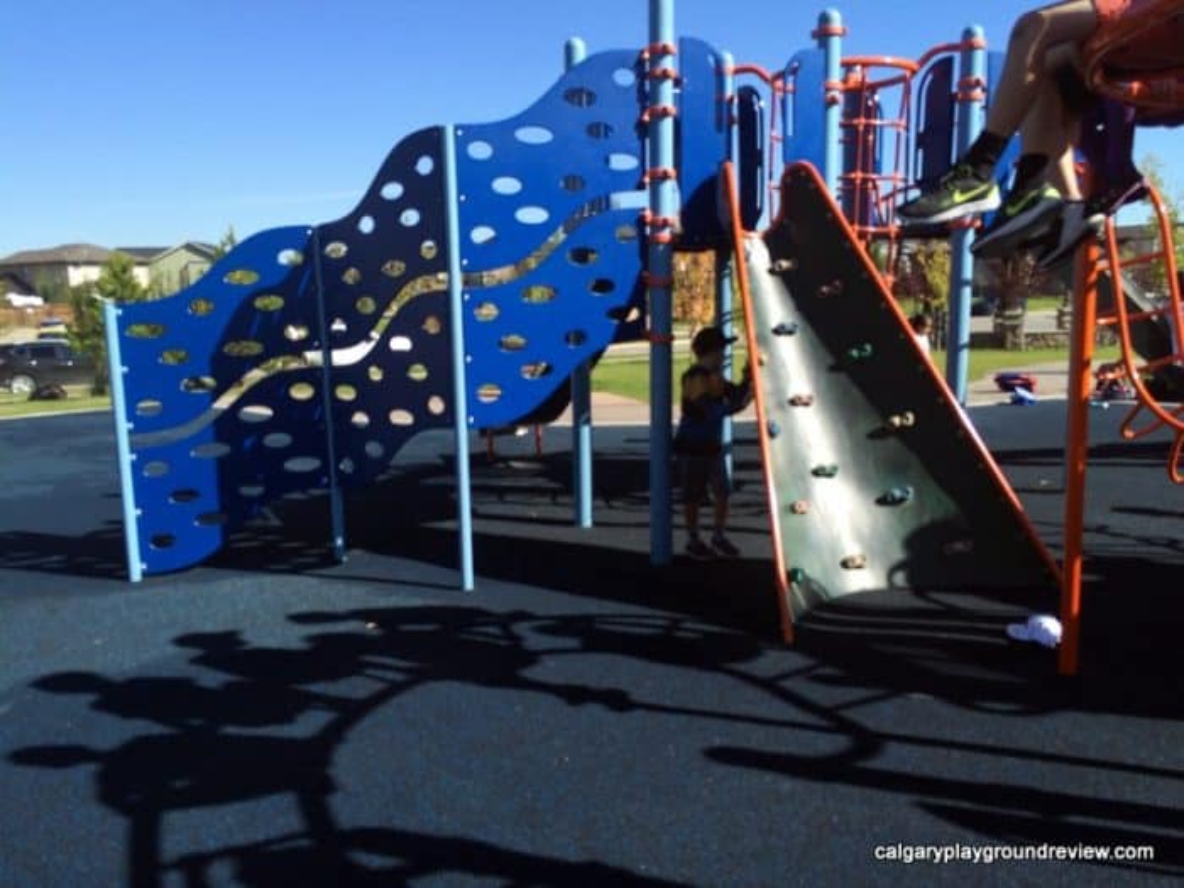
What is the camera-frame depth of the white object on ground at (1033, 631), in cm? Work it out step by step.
Edge pixels: (1006, 626), (1061, 639)
Physical span across the view ≈ 29.1 cm
Span in pixels = sqrt((1061 - 1006)^2 + (639 - 626)^2) = 57 px
Focal length ≈ 890 px
Distance from the camera = focal length * physical span / span in pixels = 890 * 29.1 / 57 = 454.4 cm
